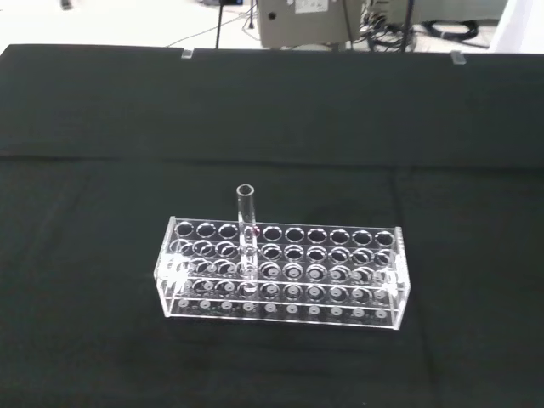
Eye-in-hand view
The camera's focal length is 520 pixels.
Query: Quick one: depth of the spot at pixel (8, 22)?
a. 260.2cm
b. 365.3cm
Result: a. 260.2cm
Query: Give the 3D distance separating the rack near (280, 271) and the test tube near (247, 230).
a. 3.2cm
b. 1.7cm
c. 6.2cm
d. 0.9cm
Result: c. 6.2cm
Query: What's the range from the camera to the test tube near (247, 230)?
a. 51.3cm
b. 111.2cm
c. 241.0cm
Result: a. 51.3cm
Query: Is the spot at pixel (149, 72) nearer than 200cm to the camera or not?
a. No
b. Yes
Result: b. Yes
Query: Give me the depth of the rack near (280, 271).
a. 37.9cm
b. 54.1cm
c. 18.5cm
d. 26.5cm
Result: b. 54.1cm
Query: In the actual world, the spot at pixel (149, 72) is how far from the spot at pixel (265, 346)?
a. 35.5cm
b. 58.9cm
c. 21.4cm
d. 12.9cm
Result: b. 58.9cm
